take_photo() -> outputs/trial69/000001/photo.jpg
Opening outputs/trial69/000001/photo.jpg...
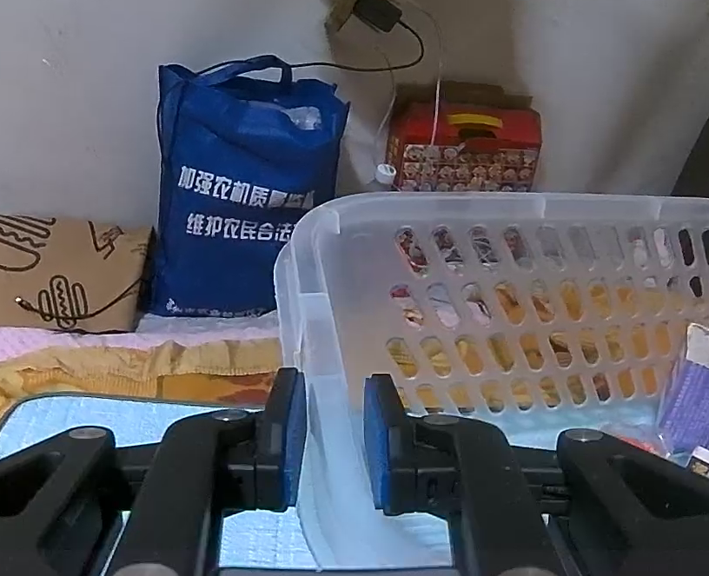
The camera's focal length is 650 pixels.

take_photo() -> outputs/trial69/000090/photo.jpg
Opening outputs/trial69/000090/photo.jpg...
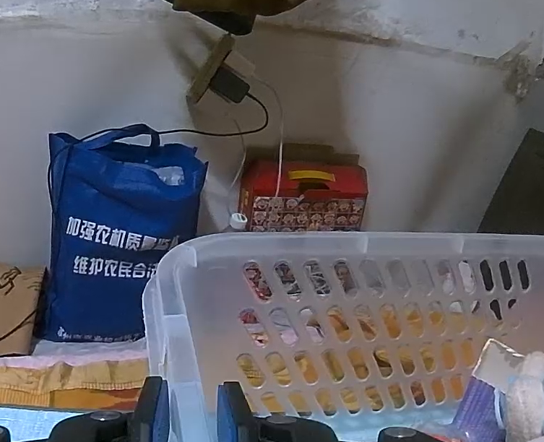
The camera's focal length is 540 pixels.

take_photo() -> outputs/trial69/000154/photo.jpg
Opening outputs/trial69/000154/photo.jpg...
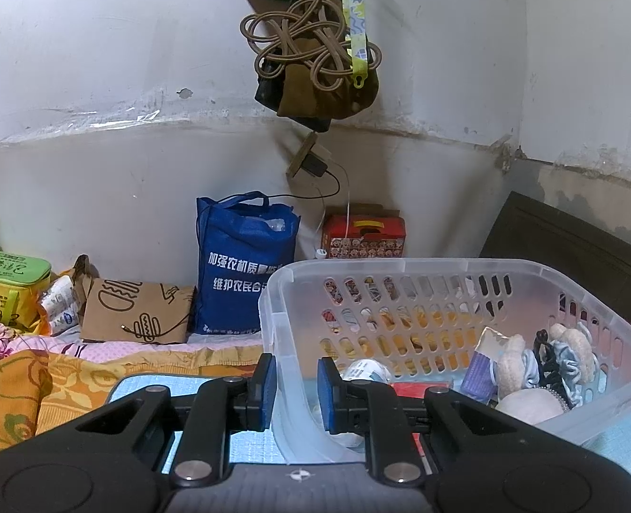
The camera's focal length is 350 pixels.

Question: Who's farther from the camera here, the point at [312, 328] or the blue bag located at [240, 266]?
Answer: Between the blue bag located at [240, 266] and the point at [312, 328], the one that lies farther from the camera is the blue bag located at [240, 266].

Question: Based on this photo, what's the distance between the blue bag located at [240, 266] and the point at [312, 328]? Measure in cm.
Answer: The vector from the blue bag located at [240, 266] to the point at [312, 328] has a length of 58 cm.

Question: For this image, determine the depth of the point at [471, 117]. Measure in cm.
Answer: Along the camera's viewing axis, the point at [471, 117] is 104 cm out.

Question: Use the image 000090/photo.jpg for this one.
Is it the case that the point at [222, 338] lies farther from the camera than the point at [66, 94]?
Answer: no

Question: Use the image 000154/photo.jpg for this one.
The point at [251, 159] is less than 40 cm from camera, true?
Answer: no

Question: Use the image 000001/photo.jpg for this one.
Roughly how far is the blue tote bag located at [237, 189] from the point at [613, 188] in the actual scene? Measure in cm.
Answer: The distance from the blue tote bag located at [237, 189] to the point at [613, 188] is 76 cm.

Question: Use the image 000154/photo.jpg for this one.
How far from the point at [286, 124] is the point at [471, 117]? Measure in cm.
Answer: distance from the point at [471, 117] to the point at [286, 124] is roughly 63 cm

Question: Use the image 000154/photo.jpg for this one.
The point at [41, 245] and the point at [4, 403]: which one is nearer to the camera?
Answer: When the point at [41, 245] and the point at [4, 403] are compared by distance to the camera, the closer is the point at [4, 403].

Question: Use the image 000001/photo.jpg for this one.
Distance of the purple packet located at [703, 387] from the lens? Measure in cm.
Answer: Along the camera's viewing axis, the purple packet located at [703, 387] is 27 cm out.

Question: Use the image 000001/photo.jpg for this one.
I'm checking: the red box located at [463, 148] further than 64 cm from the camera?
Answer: yes

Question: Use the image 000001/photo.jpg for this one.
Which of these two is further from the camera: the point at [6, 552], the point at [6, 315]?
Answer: For the point at [6, 552] versus the point at [6, 315], the deeper object is the point at [6, 315].

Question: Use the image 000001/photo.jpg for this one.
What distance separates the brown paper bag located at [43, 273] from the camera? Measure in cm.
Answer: The brown paper bag located at [43, 273] sits 84 cm from the camera.

